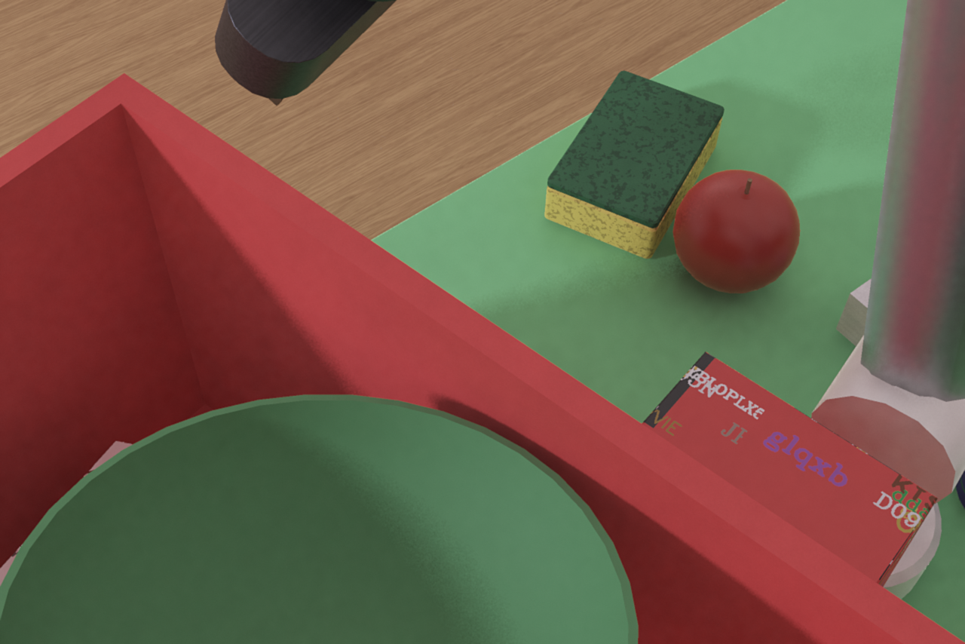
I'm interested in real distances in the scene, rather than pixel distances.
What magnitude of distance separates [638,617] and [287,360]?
187 millimetres

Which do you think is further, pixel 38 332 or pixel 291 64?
pixel 38 332

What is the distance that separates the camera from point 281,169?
1.627 m

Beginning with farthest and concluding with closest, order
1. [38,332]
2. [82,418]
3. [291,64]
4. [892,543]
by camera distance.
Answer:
[82,418] → [38,332] → [291,64] → [892,543]

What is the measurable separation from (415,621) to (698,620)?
3.96 inches

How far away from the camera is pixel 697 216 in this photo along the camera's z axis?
27.71 inches

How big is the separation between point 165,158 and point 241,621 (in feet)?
0.611

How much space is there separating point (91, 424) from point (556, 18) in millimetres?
1310

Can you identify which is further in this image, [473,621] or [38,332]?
[38,332]

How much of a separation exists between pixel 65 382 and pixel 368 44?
1252 millimetres

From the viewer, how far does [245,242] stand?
518mm

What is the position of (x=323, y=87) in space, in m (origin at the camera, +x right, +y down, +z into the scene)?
(-0.209, -0.307, 1.714)

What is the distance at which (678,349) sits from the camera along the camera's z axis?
717mm

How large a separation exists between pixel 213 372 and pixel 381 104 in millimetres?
1096

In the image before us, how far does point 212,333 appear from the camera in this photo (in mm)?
610

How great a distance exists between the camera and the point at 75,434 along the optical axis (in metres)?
0.608

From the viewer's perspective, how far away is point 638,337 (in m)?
0.721

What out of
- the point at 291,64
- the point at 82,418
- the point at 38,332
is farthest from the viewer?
the point at 82,418

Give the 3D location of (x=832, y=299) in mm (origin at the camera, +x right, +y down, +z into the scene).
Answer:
(198, -13, 739)

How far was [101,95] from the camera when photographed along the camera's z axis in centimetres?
51.4

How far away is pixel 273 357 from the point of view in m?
0.578

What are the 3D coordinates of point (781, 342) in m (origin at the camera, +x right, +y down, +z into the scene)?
(0.165, 0.011, 0.721)

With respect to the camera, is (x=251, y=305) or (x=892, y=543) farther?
(x=251, y=305)
